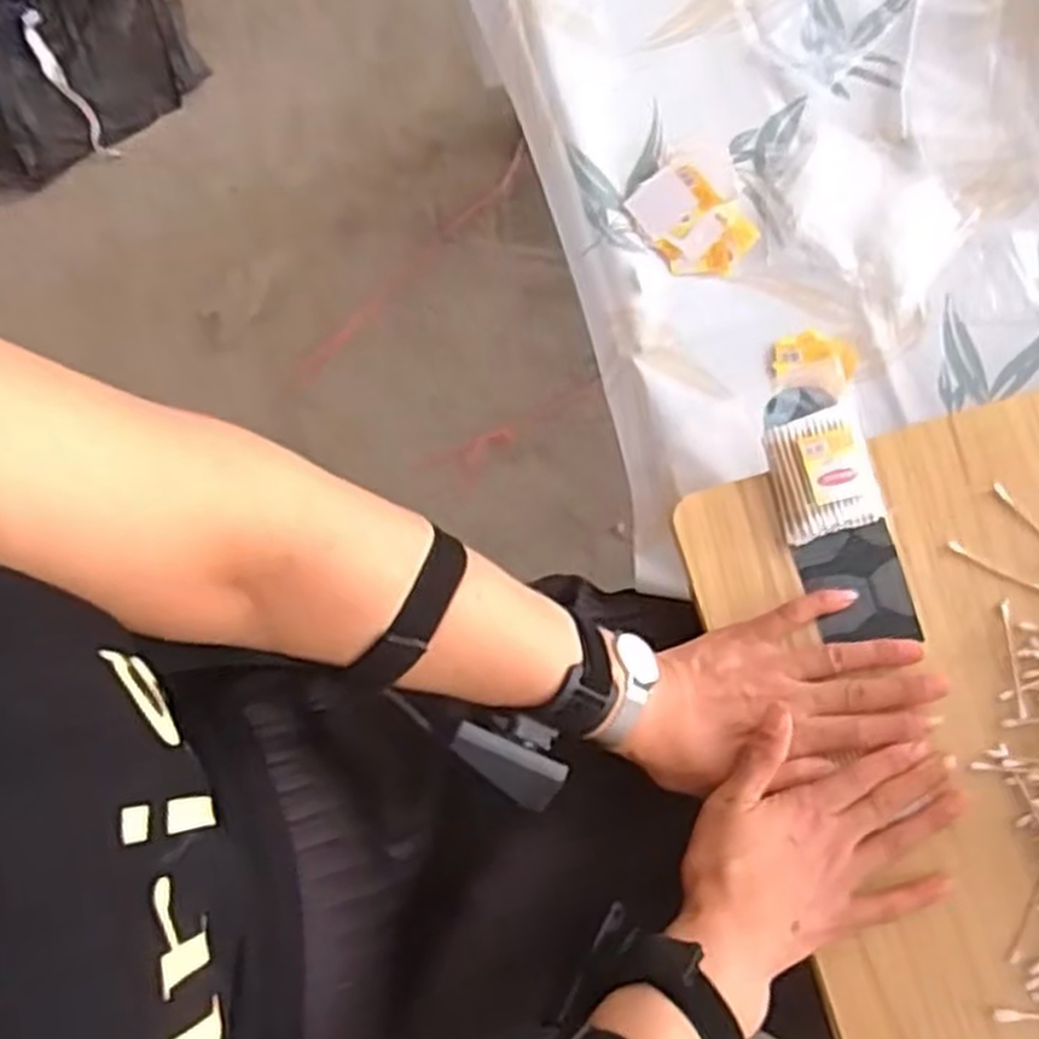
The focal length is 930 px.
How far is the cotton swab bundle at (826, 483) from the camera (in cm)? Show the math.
Edge pixels: (807, 413), (842, 532)
Physical span ~ 7.7 cm
Span in pixels = sqrt((842 - 807)**2 + (532 - 413)**2) = 124 px
Distance from the camera = focal length * physical span / span in pixels = 930 * 7.7 / 124 = 57.8 cm
